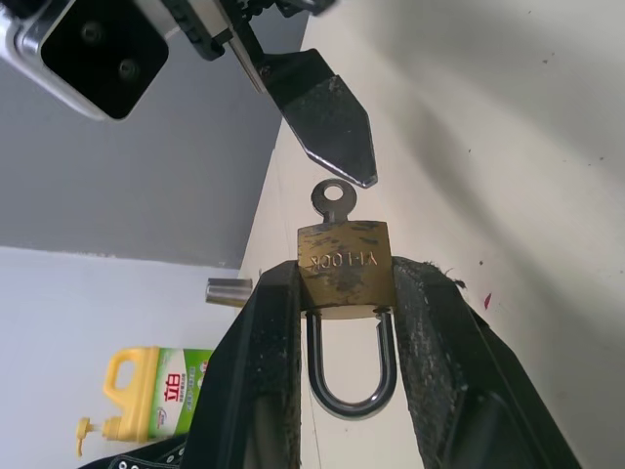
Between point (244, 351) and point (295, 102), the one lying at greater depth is point (295, 102).
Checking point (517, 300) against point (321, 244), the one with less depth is point (321, 244).
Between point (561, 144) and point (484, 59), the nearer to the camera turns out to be point (561, 144).
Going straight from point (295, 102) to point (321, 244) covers 66 millimeters.
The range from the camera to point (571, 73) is 139 millimeters.
